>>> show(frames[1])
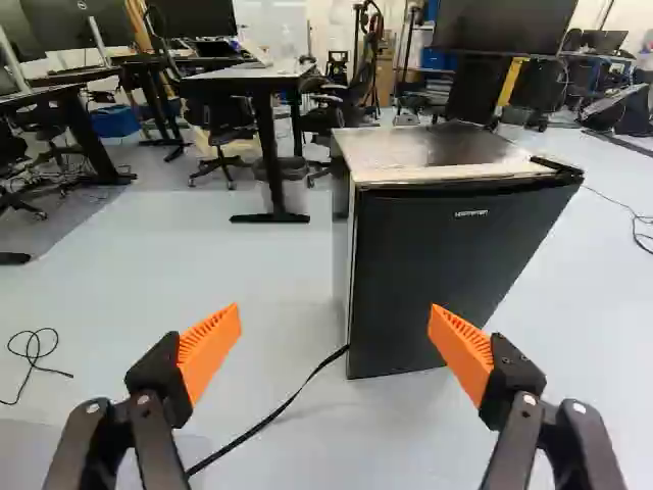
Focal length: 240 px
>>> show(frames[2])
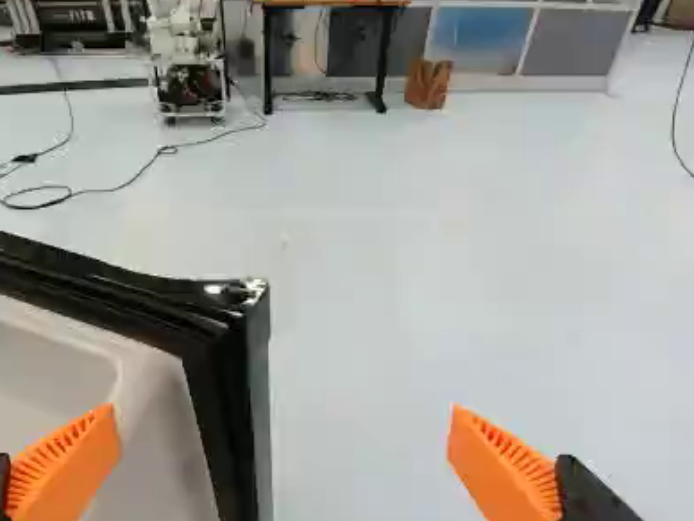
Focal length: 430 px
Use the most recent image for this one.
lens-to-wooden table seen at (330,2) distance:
325 centimetres
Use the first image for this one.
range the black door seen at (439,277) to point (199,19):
213 centimetres
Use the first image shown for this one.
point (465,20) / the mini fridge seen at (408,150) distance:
379 centimetres
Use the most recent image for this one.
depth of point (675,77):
520 centimetres
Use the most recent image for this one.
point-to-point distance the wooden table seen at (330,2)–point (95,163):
197 centimetres
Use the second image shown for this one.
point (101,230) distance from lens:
183 centimetres
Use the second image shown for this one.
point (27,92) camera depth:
371 centimetres
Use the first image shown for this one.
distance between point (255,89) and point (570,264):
189 centimetres
